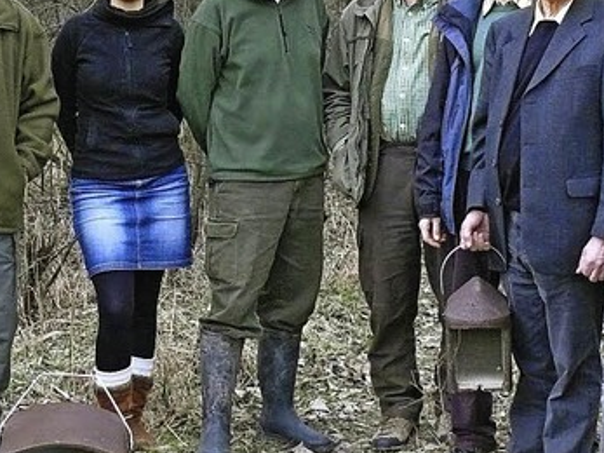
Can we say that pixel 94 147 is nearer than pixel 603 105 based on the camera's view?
No

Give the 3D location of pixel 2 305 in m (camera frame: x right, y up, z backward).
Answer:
(-1.24, -0.33, -4.91)

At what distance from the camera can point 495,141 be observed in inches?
173

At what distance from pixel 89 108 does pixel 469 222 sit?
63.3 inches

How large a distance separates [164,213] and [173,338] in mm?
1411

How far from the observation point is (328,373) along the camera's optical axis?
21.8ft

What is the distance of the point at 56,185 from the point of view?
7.46 meters

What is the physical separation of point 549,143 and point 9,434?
211 centimetres

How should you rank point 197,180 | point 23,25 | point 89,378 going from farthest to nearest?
point 197,180
point 89,378
point 23,25

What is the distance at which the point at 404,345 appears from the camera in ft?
17.5

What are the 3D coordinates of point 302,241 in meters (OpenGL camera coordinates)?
(0.00, -0.06, -5.14)

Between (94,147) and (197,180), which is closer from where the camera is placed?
(94,147)

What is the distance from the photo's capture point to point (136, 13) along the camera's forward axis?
4871 mm

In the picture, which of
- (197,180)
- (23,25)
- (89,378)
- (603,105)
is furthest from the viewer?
(197,180)

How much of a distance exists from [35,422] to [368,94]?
1965 millimetres

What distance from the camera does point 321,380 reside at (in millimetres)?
6508

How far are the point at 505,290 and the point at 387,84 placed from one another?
104 centimetres

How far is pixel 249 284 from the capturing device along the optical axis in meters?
4.99

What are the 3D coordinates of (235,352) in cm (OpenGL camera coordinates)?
(-28, -54, -512)

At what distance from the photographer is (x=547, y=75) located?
416 cm

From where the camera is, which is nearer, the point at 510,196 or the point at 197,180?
the point at 510,196

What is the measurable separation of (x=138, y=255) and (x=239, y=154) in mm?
592

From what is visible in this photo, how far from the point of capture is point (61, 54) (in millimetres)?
4896
